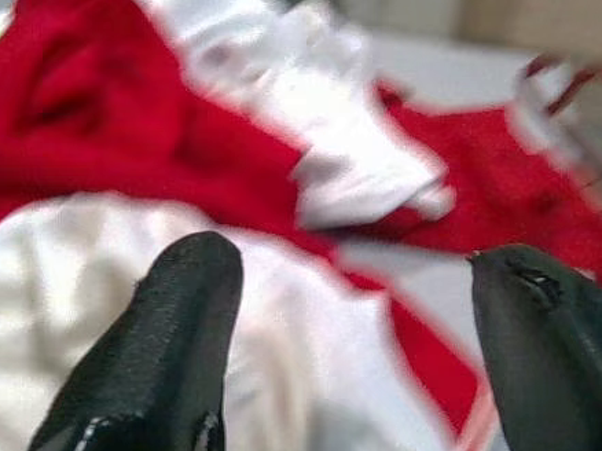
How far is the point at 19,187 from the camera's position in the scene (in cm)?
20.8

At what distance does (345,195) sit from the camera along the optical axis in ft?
0.927

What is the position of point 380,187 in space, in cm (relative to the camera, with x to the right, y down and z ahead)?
(4.0, -1.9, 28.2)

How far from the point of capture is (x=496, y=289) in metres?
0.089

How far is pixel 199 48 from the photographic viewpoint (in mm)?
328

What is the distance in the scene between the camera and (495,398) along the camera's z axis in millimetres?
93

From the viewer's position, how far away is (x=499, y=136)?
0.369m

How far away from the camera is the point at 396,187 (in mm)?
283

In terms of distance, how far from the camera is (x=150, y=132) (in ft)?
0.857

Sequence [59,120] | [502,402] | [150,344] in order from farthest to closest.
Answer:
[59,120] → [502,402] → [150,344]

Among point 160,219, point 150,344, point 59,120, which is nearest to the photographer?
point 150,344

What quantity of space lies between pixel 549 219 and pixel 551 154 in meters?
0.093

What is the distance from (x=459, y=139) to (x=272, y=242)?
0.191 metres

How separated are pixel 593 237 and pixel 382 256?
0.388 ft

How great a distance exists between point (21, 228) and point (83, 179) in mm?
33

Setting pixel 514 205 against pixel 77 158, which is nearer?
pixel 77 158

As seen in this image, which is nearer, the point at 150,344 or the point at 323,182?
the point at 150,344

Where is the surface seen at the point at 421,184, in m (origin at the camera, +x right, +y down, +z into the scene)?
(0.062, -0.021, 0.287)

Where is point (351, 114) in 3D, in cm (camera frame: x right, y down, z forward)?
(2.9, -6.5, 32.6)

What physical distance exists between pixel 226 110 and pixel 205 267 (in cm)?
23.0

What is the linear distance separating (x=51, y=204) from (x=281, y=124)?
0.137m

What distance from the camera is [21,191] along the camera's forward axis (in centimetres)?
20.9
